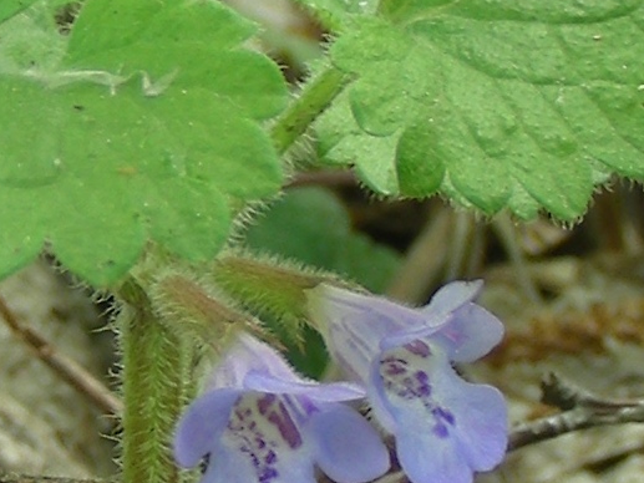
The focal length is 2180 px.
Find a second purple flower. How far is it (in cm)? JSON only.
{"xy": [422, 379], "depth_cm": 13.2}
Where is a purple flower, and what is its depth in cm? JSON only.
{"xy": [272, 463], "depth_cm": 12.7}
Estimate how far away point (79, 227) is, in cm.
12.0
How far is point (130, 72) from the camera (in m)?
0.13
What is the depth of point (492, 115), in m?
0.13
